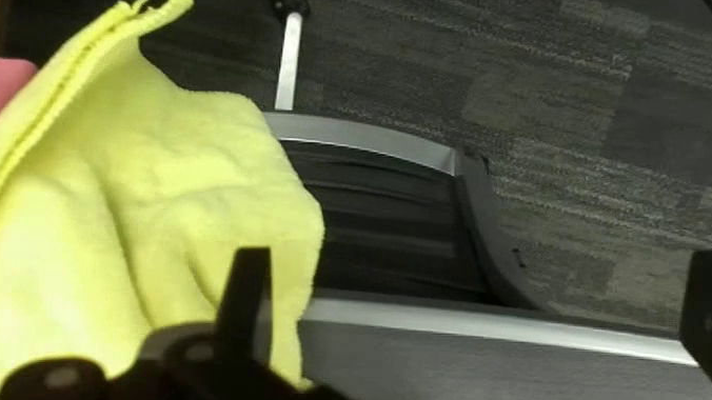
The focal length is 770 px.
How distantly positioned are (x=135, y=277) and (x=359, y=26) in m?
1.081

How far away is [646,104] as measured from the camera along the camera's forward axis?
1368mm

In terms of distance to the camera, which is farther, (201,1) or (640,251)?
(640,251)

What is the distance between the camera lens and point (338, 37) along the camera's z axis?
129.2 cm

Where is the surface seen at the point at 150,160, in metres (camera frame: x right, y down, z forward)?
(-0.079, -0.015, 0.295)

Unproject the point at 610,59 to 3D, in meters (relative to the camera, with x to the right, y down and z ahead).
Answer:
(0.437, -0.243, 1.336)

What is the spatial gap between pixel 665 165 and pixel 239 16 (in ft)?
2.629

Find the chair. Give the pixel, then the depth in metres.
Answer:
[500, 386], 0.284 metres

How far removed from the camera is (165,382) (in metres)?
0.111

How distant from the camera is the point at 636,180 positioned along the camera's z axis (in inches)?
55.77

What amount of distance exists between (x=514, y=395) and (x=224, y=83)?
1094 millimetres

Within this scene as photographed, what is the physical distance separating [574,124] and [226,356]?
1330mm

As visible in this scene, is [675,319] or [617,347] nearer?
[617,347]

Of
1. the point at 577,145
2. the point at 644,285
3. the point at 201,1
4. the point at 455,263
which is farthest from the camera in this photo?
the point at 644,285

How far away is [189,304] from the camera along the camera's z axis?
254 millimetres

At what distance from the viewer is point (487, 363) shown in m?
0.279

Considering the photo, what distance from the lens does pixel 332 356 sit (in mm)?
274

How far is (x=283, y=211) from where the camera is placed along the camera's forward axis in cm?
28.0
